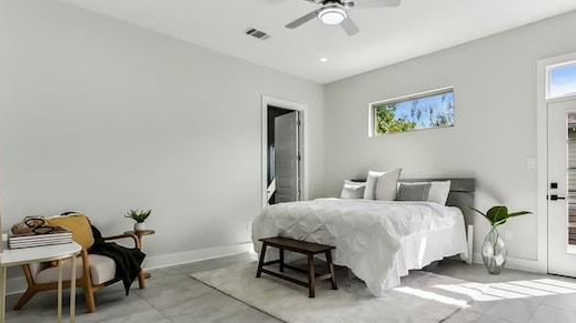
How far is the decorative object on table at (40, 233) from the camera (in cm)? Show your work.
Endpoints: (7, 238), (71, 231)
Real size ≈ 36.2 cm
Size in pixels = √((71 − 7)² + (238 − 231)²) = 64 px
Focal length ≈ 320 px
Depth = focal length × real size ÷ size in pixels = 320 × 36.2 ÷ 64 = 181.0 cm
